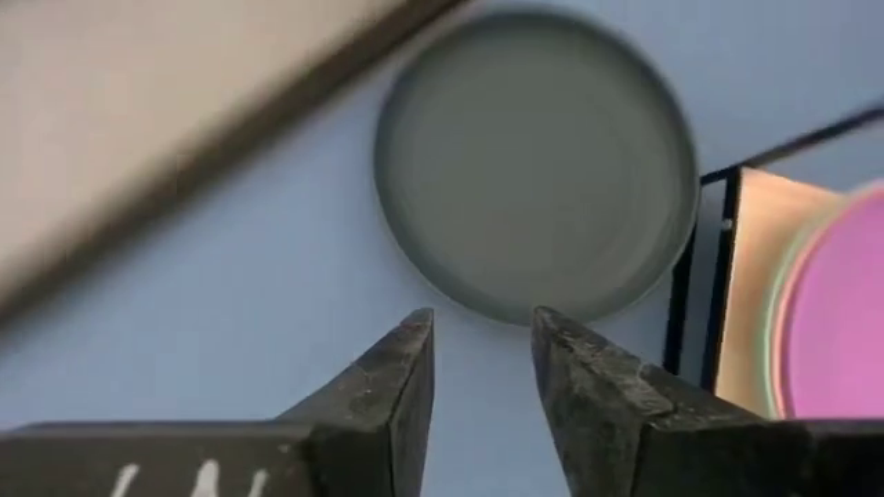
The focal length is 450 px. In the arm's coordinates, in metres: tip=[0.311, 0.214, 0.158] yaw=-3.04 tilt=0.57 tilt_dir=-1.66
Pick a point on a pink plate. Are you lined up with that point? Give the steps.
Pink plate: pixel (833, 332)
Spot straight below the gripper: (431, 340)
Offset right in the image ≈ 0.190 m
Offset up in the image ≈ 0.003 m
Image right, in the arm's axes = (cos(yaw), sin(yaw)) = (cos(-3.04), sin(-3.04)) = (-0.995, -0.101)
Image up, in the arm's axes = (-sin(yaw), cos(yaw)) = (0.101, -0.995)
Move = offset right * image right + offset up * image up = 0.190 * (-0.995, -0.101) + 0.003 * (0.101, -0.995) = (-0.189, -0.022) m
New position = tip + move = (0.311, 0.214) + (-0.189, -0.022) = (0.122, 0.192) m
Length of the move = sqrt((-0.189)^2 + (-0.022)^2) = 0.190 m
Lined up (within 0.02 m)? 0.190 >= 0.02, so no
